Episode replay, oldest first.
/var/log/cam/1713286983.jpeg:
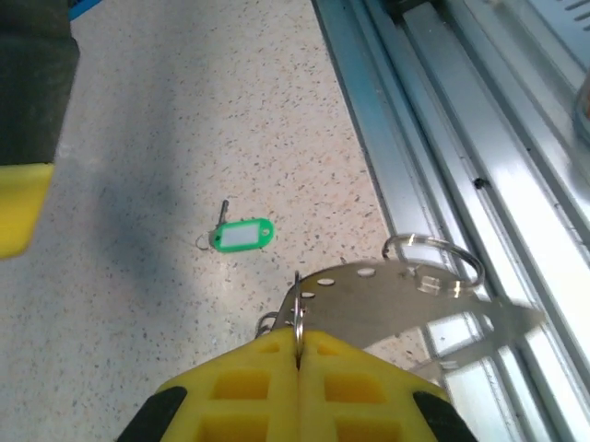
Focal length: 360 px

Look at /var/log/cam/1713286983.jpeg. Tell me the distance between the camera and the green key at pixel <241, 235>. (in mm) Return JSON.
{"answer_mm": 260}
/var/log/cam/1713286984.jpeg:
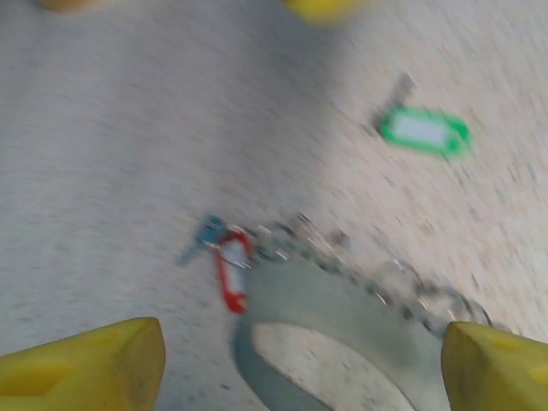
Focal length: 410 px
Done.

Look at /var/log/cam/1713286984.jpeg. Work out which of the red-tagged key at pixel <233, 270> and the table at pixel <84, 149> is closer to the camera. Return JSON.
{"answer": "red-tagged key"}
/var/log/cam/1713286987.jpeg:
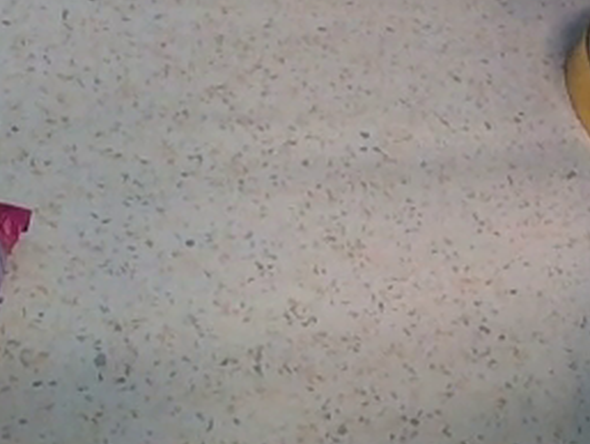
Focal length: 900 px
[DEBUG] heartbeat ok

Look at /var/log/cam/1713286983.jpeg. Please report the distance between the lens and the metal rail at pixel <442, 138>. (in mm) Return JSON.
{"answer_mm": 228}
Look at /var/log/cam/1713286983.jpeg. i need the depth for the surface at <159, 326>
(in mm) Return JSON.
{"answer_mm": 261}
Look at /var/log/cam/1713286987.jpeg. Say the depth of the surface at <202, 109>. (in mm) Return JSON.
{"answer_mm": 385}
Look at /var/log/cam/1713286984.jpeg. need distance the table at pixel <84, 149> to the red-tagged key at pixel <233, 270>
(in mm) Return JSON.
{"answer_mm": 174}
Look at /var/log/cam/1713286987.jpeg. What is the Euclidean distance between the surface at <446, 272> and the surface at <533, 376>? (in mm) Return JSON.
{"answer_mm": 55}
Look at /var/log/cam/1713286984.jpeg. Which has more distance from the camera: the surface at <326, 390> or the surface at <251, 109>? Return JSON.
{"answer": "surface at <251, 109>"}
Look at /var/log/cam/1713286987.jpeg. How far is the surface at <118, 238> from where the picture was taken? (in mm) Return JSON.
{"answer_mm": 327}
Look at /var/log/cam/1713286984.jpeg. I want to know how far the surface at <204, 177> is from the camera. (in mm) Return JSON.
{"answer_mm": 278}
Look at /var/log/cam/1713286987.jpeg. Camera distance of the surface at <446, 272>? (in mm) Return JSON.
{"answer_mm": 370}
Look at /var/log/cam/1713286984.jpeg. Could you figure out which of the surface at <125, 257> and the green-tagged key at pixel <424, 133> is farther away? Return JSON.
{"answer": "surface at <125, 257>"}
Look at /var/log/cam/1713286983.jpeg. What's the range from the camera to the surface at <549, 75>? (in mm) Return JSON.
{"answer_mm": 213}
